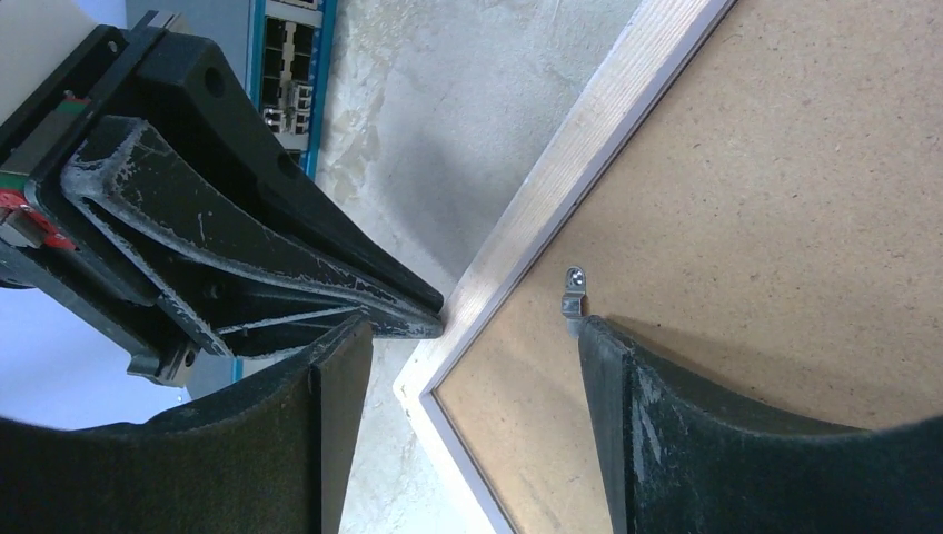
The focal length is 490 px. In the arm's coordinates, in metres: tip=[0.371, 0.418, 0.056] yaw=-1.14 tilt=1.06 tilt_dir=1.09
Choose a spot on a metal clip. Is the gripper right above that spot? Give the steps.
Metal clip: at (574, 294)
Spot straight below the gripper: (533, 311)
Offset right in the image ~ 0.018 m
Offset up in the image ~ 0.008 m
Image right, in the arm's axes = (cos(yaw), sin(yaw)) = (cos(-1.14), sin(-1.14)) = (0.418, -0.909)
Image up, in the arm's axes = (-sin(yaw), cos(yaw)) = (0.909, 0.418)
Move = offset right * image right + offset up * image up = 0.018 * (0.418, -0.909) + 0.008 * (0.909, 0.418) = (0.015, -0.013) m
New position = tip + move = (0.371, 0.418) + (0.015, -0.013) = (0.386, 0.405) m
Length of the move = sqrt(0.015**2 + (-0.013)**2) = 0.01985 m
Lined up (within 0.02 m)? 0.01985 < 0.02, so yes
